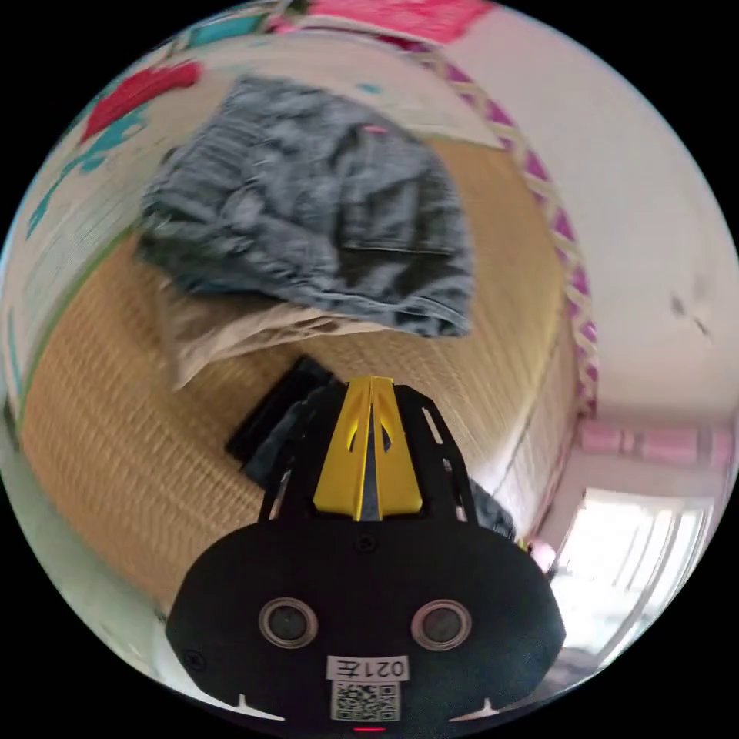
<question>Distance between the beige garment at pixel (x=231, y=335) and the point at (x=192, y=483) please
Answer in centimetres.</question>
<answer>~17.5 centimeters</answer>
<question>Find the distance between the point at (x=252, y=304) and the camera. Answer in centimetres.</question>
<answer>~17.1 centimeters</answer>
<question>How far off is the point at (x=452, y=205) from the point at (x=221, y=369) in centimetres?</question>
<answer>~32.3 centimeters</answer>
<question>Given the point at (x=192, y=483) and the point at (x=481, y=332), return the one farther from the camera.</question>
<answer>the point at (x=481, y=332)</answer>
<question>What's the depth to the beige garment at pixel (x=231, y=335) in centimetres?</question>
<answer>~17.3 centimeters</answer>
